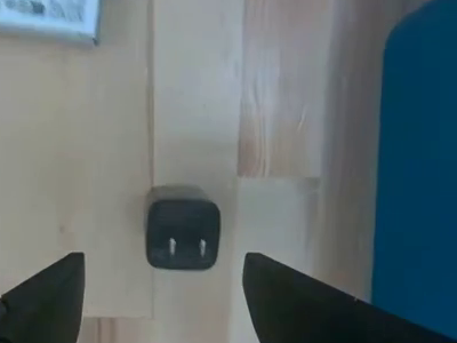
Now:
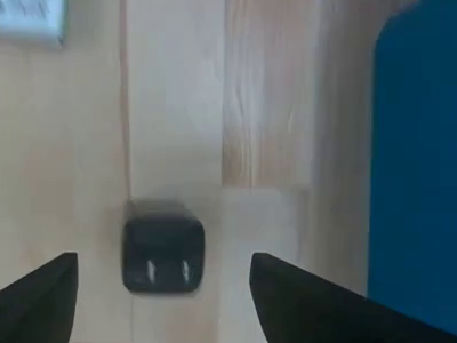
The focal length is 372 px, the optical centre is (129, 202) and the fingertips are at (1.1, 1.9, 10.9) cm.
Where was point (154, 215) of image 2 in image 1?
[174, 197]
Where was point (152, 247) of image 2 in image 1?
[172, 227]
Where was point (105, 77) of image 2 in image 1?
[134, 74]
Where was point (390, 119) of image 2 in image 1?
[396, 116]
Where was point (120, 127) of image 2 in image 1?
[145, 119]
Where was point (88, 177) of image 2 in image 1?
[115, 164]
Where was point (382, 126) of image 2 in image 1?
[389, 123]
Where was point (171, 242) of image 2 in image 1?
[190, 222]
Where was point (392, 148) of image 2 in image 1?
[397, 144]
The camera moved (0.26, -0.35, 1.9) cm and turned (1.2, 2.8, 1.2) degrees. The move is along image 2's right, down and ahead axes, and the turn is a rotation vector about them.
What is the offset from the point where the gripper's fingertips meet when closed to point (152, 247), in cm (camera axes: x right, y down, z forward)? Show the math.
Match in image 1: (172, 227)
Lens distortion: small
Without the rotation = (172, 227) rotated by (-1.2, -2.8, -1.2) degrees = (154, 234)
Shift in y = 234 − 247 = -13 px
Pixels from centre = 234 − 202 = 32 px
Depth = (focal length × move down − pixels from centre × move ahead) ÷ shift = (372 × (-0.35) − 32 × 1.9) ÷ (-13) = (-130.2 − 60.8) ÷ (-13) = -191 ÷ (-13) = 14.7 cm
Right of the camera = (x − centre x) × depth ÷ focal length = (152 − 129) × 14.7 ÷ 372 = 0.9 cm
Down from the camera = (y − centre y) × depth ÷ focal length = (247 − 202) × 14.7 ÷ 372 = 1.8 cm
Offset = (right, down, depth) − fingertips = (0.9, 1.8, 14.7) − (1.1, 1.9, 10.9) = (-0.2, -0.1, 3.8) cm
Would the fingertips close on that exact spot? no
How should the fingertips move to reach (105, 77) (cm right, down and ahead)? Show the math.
Match in image 1: (134, 74)
Lens distortion: small
Without the rotation = (134, 74) rotated by (-1.2, -2.8, -1.2) degrees = (113, 83)
Shift in x = 113 − 105 = 8 px, too small to triangulate
Depth ≈ 16.9 cm
Right of the camera = (x − centre x) × depth ÷ focal length = (105 − 129) × 16.9 ÷ 372 = -1.1 cm
Down from the camera = (y − centre y) × depth ÷ focal length = (77 − 202) × 16.9 ÷ 372 = -5.7 cm
Offset = (right, down, depth) − fingertips = (-1.1, -5.7, 16.9) − (1.1, 1.9, 10.9) = (-2.2, -7.6, 6.0) cm
Would the fingertips close on that exact spot? no
